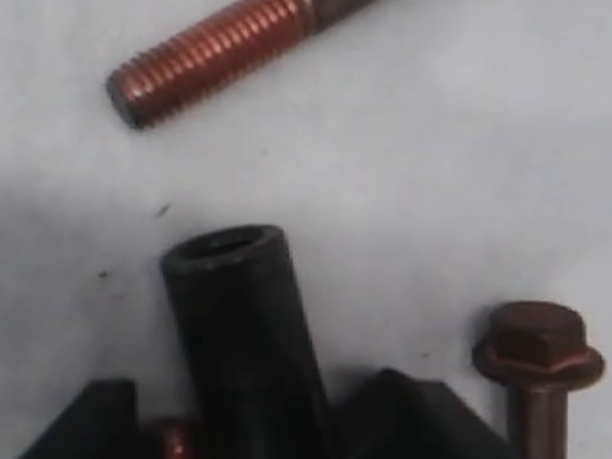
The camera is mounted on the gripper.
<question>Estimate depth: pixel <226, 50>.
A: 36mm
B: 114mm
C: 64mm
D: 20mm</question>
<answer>B: 114mm</answer>
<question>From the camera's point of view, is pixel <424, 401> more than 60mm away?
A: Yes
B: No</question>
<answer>A: Yes</answer>
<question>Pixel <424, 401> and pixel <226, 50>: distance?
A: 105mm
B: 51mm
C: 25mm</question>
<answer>B: 51mm</answer>
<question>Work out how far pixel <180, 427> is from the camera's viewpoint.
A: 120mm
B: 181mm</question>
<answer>A: 120mm</answer>
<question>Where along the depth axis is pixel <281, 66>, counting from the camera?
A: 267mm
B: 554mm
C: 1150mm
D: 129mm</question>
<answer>D: 129mm</answer>
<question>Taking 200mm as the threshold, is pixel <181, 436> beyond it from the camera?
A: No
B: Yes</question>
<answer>A: No</answer>
